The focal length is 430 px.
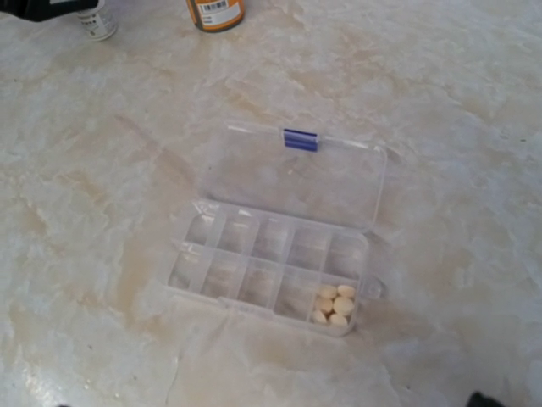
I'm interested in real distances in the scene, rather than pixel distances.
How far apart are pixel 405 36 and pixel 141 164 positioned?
0.265 meters

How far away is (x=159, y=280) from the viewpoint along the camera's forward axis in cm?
28.8

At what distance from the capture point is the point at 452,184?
297 mm

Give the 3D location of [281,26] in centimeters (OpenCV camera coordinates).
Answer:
(1.4, -17.2, 40.3)

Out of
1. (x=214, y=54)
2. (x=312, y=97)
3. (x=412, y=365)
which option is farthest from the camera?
(x=214, y=54)

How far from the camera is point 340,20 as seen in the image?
39.9cm

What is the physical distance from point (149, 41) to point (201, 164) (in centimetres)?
17.6

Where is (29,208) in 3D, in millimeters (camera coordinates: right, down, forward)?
(-198, 4, 333)

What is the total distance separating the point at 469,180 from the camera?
0.297 m

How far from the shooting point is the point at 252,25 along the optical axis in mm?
410

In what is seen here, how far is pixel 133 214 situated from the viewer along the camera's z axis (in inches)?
12.49

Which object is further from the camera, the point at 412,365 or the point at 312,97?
the point at 312,97

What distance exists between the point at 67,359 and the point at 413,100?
0.326 meters

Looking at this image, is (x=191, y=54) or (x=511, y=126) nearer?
(x=511, y=126)

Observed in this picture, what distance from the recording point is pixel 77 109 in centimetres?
38.3

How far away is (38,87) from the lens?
1.342ft

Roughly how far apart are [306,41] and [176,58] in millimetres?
125

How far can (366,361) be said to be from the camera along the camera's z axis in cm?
24.6

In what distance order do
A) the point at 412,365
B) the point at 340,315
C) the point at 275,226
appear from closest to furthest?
1. the point at 412,365
2. the point at 340,315
3. the point at 275,226

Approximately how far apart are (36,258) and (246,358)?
0.181 m

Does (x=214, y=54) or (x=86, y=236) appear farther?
(x=214, y=54)

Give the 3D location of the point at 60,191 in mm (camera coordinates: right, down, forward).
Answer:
(-171, -10, 337)

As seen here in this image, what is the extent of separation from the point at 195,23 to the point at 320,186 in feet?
0.740
